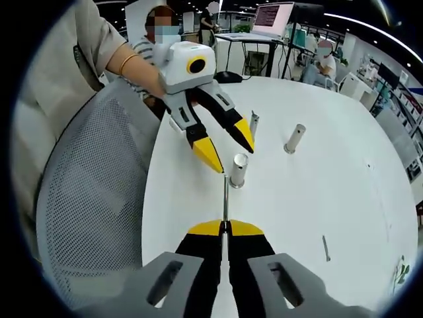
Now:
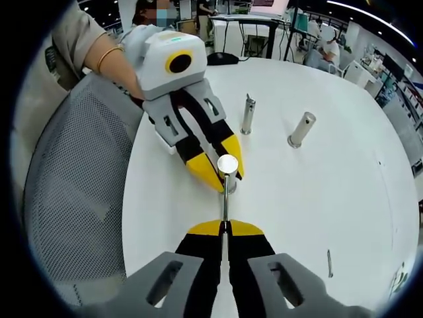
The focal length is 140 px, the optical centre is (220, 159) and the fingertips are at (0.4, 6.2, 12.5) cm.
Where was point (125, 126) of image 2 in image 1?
[144, 131]
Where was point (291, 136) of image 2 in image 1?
[286, 144]
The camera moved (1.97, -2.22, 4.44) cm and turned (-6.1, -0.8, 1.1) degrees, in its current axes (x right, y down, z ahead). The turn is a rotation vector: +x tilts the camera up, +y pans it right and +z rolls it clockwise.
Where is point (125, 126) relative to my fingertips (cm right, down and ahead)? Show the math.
In image 1: (144, 131)
Lens distortion: too large to triangulate
Depth by eye ≈ 22.4 cm
Right of the camera ≈ -18.8 cm
Down from the camera ≈ -6.6 cm
Offset = (right, down, depth) − fingertips = (-18.8, -6.6, 22.4) − (0.4, 6.2, 12.5) = (-19.2, -12.8, 9.9) cm
Between the fingers? no
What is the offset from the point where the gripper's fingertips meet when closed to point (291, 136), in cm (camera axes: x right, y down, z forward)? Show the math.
In image 1: (286, 144)
Lens distortion: small
Without the rotation = (286, 144) rotated by (6.1, 0.8, -1.1) degrees = (289, 127)
Shift in y = 127 − 136 = -9 px, too small to triangulate
Depth by eye ≈ 21.4 cm
Right of the camera ≈ 11.9 cm
Down from the camera ≈ -3.9 cm
Offset = (right, down, depth) − fingertips = (11.9, -3.9, 21.4) − (0.4, 6.2, 12.5) = (11.5, -10.1, 8.9) cm
Between the fingers? no
